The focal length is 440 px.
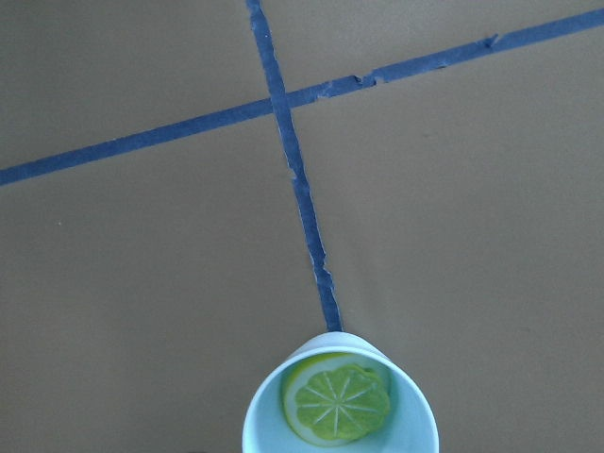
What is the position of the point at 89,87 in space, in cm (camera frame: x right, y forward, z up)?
(-13.3, 27.2, 8.6)

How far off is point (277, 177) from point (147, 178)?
8.0cm

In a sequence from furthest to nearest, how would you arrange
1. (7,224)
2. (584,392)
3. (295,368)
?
(7,224) > (584,392) > (295,368)

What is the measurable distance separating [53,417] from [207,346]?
4.12 inches

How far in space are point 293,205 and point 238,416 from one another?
129 mm

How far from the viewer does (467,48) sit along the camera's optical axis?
0.258m

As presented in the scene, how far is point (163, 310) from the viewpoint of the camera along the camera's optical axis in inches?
10.34

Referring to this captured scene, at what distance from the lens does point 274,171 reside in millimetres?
262

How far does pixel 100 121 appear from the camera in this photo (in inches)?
10.64

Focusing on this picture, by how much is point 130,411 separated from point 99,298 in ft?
0.229

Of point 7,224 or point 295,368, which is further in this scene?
point 7,224

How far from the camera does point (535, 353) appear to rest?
248 mm

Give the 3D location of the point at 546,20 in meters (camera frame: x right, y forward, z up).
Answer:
(0.143, 0.256, 0.121)

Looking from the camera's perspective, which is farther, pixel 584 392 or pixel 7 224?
pixel 7 224

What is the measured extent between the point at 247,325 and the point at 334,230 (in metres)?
0.076

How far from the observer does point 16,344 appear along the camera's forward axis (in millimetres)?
268

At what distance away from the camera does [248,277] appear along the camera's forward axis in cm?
26.0

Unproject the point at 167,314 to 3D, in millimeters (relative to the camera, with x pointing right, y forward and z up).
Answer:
(-82, 262, -54)

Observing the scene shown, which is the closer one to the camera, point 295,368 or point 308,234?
point 295,368

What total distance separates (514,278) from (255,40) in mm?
209

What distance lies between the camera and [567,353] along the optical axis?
0.808 ft

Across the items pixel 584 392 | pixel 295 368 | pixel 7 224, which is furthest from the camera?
pixel 7 224

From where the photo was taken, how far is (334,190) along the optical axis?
259 millimetres
